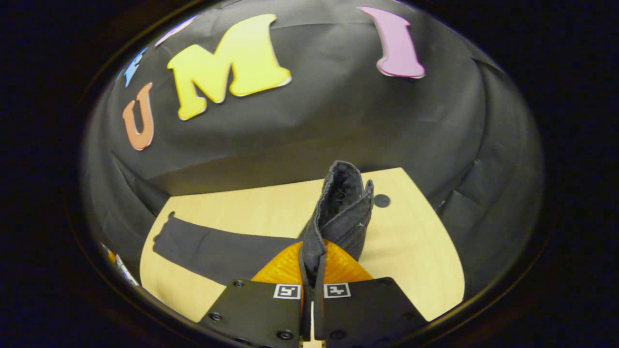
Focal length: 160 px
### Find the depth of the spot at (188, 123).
Approximately 33.6 centimeters.

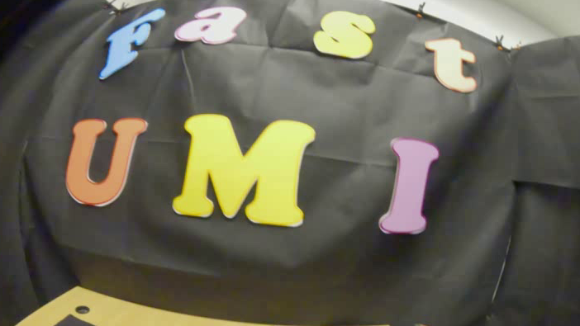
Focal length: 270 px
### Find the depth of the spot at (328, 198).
Approximately 70.2 centimeters.

